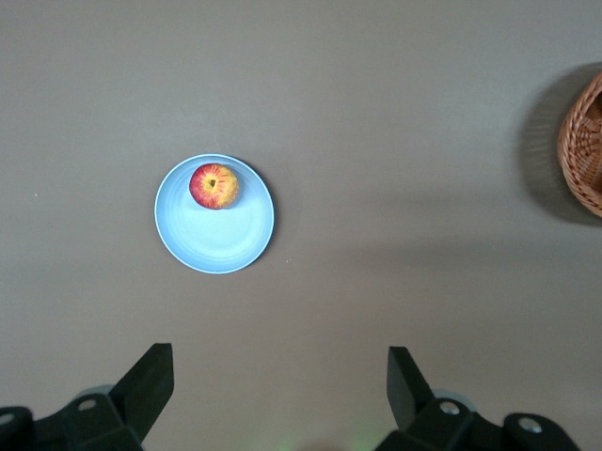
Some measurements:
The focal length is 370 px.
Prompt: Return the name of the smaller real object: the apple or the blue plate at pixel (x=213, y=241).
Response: The apple.

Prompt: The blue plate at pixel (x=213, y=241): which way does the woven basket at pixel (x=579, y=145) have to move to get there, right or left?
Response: Left.

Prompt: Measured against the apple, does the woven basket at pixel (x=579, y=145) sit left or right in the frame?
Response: Right.

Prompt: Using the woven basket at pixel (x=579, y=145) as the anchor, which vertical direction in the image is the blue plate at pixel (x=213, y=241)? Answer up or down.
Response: Down.

